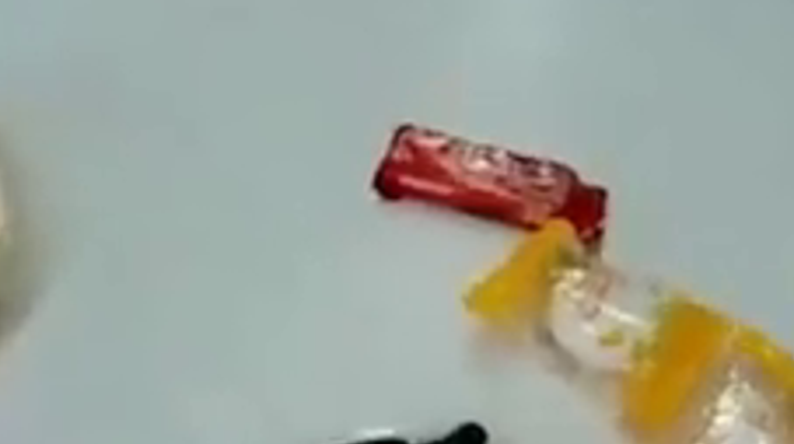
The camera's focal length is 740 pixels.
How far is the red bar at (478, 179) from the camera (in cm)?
26.6
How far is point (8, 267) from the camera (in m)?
0.245
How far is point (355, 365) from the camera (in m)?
0.214
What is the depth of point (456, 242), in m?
0.252
